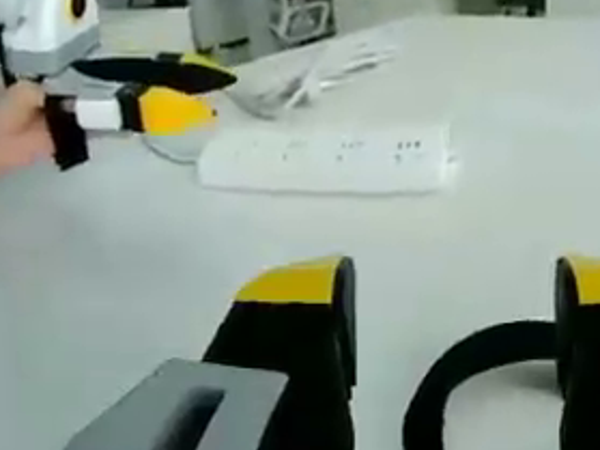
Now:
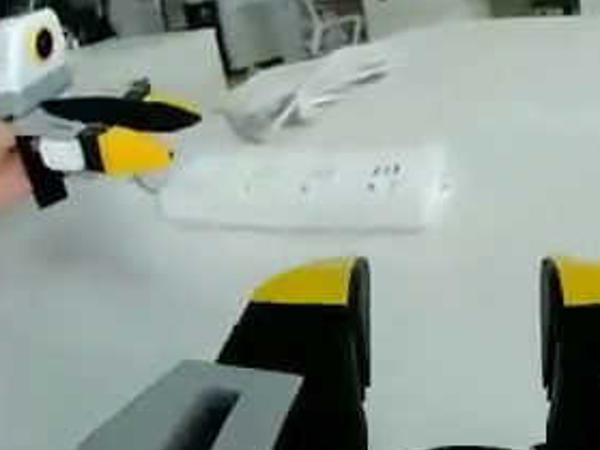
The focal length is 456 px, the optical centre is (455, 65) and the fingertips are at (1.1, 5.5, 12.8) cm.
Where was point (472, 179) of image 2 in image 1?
[472, 158]
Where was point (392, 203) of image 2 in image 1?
[414, 172]
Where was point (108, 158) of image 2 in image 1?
[148, 117]
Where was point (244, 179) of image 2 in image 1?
[280, 149]
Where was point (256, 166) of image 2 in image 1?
[287, 139]
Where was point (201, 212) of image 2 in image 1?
[235, 179]
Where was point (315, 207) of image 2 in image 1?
[348, 174]
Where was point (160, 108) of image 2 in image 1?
[197, 69]
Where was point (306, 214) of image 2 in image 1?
[341, 180]
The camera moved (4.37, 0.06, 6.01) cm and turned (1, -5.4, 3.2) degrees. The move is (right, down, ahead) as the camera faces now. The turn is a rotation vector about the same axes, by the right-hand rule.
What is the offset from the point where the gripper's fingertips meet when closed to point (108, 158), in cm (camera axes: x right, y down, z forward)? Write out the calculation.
Match in image 1: (148, 117)
Lens distortion: too large to triangulate
Estimated depth ≈ 21.8 cm
Right of the camera ≈ -21.5 cm
Down from the camera ≈ 5.8 cm
Offset = (right, down, depth) - fingertips = (-21.5, 5.8, 21.8) - (1.1, 5.5, 12.8) = (-22.6, 0.3, 9.0) cm
If I closed now, would that point be between the fingertips? no
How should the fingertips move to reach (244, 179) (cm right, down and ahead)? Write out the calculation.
Match in image 1: (280, 149)
Lens distortion: too large to triangulate
Estimated depth ≈ 28.0 cm
Right of the camera ≈ -14.4 cm
Down from the camera ≈ 7.8 cm
Offset = (right, down, depth) - fingertips = (-14.4, 7.8, 28.0) - (1.1, 5.5, 12.8) = (-15.5, 2.3, 15.2) cm
If I closed now, would that point be between the fingertips? no
